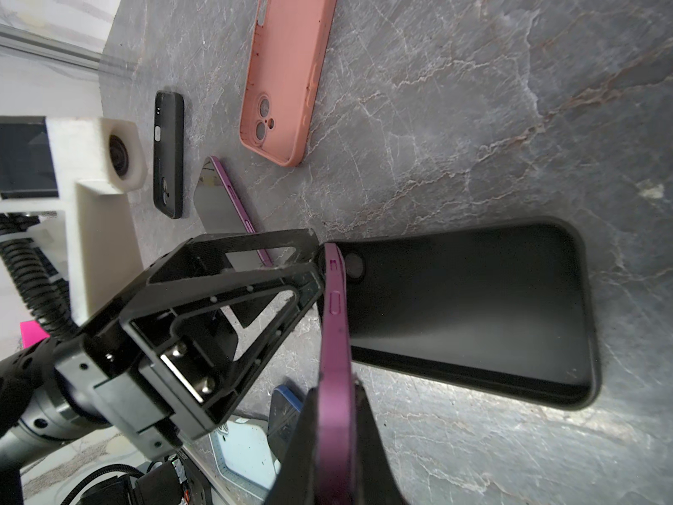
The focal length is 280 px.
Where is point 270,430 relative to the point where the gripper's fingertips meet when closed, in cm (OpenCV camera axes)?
(-6.0, 10.9, 17.7)

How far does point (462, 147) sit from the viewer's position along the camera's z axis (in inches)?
5.41

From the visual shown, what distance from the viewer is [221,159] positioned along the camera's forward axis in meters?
0.297

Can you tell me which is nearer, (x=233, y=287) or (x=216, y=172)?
(x=233, y=287)

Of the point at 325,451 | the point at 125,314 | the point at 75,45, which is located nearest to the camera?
the point at 325,451

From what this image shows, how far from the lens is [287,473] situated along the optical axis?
6.3 cm

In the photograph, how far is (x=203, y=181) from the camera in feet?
1.004

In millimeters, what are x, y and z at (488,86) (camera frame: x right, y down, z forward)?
(69, -70, 126)

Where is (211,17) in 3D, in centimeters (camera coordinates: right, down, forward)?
(-12.5, -22.0, 27.6)

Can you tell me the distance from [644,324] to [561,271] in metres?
0.029

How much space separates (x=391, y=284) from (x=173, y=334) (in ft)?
0.370

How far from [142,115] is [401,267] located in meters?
0.502

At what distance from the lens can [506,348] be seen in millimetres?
133

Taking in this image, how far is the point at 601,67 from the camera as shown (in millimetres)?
102

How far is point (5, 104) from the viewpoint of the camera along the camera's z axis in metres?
0.554

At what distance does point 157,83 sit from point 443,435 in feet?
1.636

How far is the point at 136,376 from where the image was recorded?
0.118 m

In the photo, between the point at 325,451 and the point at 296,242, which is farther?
the point at 296,242

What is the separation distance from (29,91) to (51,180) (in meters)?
0.746

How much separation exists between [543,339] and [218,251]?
0.582 ft

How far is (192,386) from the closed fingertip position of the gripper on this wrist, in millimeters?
67

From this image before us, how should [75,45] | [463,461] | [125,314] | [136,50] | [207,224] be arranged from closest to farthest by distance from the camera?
[125,314]
[463,461]
[207,224]
[136,50]
[75,45]

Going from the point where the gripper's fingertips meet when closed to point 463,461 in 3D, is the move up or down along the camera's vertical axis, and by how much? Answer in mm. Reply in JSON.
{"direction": "down", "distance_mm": 59}

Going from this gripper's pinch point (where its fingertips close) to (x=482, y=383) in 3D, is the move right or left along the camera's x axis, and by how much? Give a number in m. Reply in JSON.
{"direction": "right", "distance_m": 0.073}

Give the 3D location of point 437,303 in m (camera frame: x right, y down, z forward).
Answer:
(0.053, 0.025, 0.152)

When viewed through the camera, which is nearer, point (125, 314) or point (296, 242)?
point (125, 314)

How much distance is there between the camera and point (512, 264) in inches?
4.99
